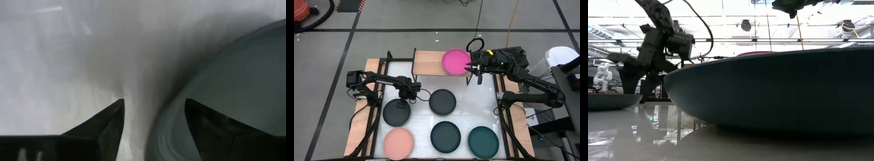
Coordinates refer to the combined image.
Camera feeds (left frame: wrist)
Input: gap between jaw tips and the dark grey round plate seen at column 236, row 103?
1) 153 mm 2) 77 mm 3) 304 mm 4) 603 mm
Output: 2
